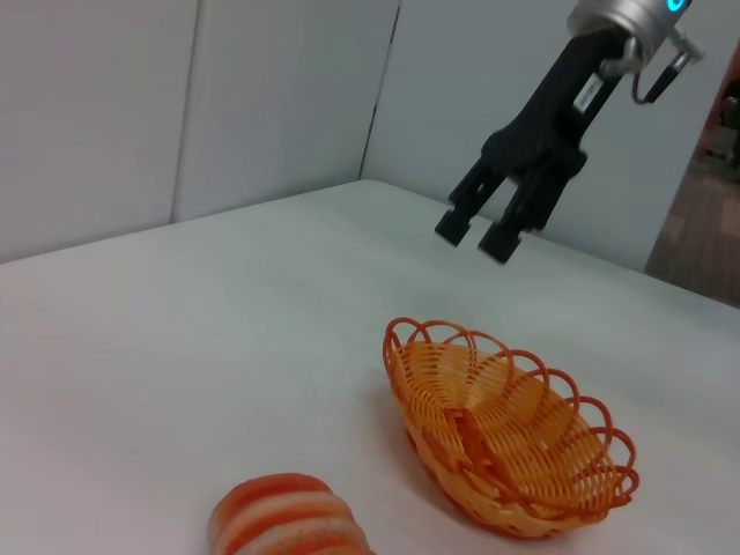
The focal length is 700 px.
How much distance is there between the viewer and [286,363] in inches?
17.57

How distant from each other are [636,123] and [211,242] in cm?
49.8

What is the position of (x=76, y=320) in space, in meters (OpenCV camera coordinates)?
(-0.175, 0.025, 0.436)

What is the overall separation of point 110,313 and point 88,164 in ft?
0.426

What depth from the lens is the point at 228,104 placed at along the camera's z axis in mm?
633

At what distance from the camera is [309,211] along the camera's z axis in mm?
753

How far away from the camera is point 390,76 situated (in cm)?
89.9

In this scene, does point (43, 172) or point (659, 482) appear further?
point (43, 172)

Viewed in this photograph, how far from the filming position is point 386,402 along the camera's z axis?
432mm

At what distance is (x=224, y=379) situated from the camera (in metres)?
0.413

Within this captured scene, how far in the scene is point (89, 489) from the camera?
30.9cm

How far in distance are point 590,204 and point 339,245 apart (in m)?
0.344

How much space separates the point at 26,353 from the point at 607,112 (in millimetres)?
661

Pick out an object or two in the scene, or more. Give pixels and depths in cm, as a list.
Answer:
- basket [509, 439]: 39.0 cm
- bread [290, 522]: 26.2 cm

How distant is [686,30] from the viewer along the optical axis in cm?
74.8

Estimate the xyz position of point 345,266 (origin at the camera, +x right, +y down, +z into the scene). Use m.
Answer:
(-0.015, -0.013, 0.625)

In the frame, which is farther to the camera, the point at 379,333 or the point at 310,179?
the point at 310,179
